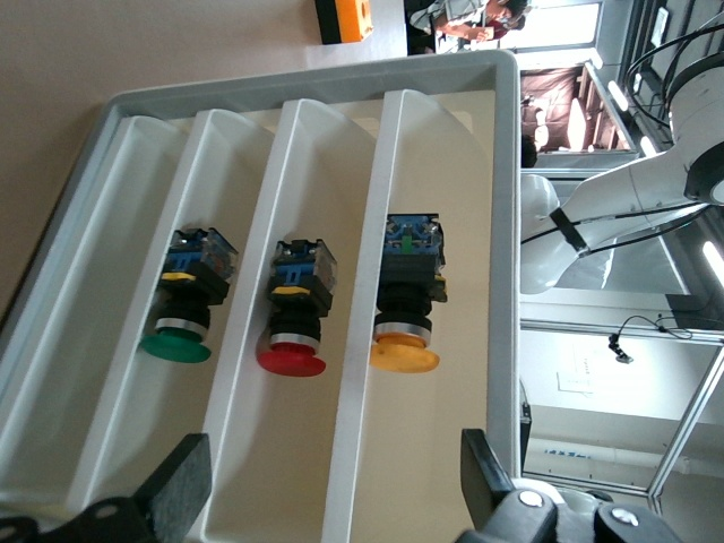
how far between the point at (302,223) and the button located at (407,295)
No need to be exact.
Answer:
9 cm
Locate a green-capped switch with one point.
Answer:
(183,304)
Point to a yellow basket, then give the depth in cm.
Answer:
Not in frame
